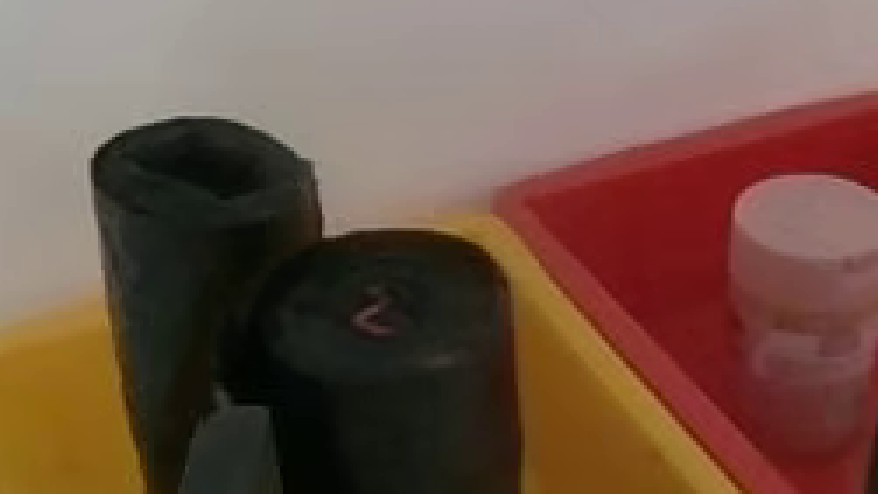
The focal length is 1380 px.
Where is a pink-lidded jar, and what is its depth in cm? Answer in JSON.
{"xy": [813, 236], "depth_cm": 44.0}
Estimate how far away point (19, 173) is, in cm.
39.0
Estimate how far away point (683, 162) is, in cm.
50.6
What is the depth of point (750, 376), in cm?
46.9
